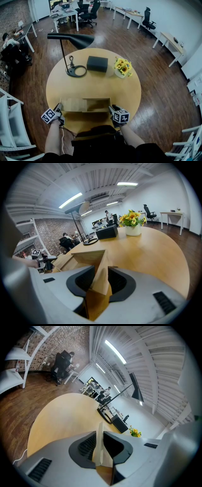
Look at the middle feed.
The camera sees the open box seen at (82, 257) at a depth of 22.0 centimeters.
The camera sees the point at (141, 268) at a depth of 12.5 centimeters.
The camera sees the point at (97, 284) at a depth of 8.4 centimeters.
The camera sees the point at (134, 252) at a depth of 20.4 centimeters.
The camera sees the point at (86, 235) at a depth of 578.4 centimeters.
